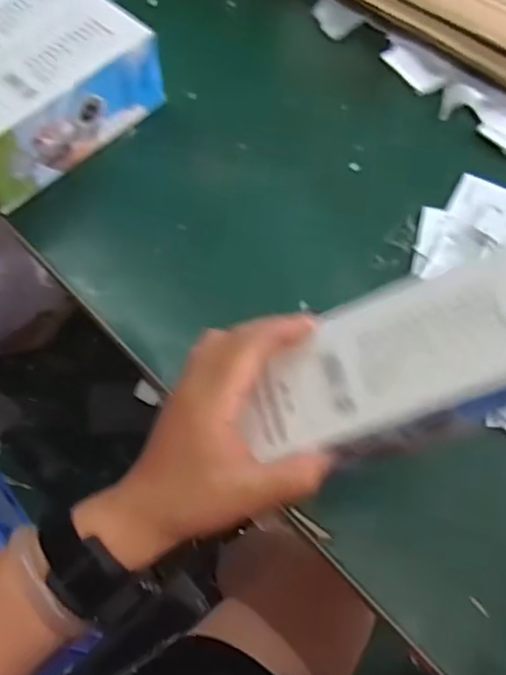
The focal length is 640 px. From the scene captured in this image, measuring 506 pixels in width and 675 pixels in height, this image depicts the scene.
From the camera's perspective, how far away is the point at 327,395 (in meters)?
0.348

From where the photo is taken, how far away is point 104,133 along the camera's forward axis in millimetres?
552

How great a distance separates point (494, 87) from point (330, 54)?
14.6 centimetres

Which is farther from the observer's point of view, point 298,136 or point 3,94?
point 298,136

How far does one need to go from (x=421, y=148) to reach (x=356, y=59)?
10.8 cm

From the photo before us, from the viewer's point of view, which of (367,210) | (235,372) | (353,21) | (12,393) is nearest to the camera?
(235,372)

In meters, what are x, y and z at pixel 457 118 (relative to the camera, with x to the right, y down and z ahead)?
(0.174, -0.187, 0.569)

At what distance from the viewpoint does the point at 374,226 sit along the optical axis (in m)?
0.545

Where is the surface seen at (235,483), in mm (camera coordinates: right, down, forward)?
(-9, 77, 333)

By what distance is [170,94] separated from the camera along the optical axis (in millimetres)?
586

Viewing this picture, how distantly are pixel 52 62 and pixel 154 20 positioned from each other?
173 mm

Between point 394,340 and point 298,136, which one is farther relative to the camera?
point 298,136

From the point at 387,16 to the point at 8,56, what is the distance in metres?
0.347

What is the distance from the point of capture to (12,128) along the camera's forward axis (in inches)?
18.71

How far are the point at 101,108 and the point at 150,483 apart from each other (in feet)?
1.120

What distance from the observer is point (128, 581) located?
0.343 m

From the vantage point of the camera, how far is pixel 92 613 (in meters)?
0.338

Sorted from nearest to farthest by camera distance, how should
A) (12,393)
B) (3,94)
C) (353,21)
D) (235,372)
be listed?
(235,372) < (3,94) < (353,21) < (12,393)

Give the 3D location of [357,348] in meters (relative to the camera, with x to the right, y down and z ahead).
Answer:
(0.056, 0.007, 0.352)

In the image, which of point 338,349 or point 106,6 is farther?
point 106,6

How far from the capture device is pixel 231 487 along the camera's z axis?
1.091 ft

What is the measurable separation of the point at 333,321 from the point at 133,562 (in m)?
0.172

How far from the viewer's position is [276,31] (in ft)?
2.050
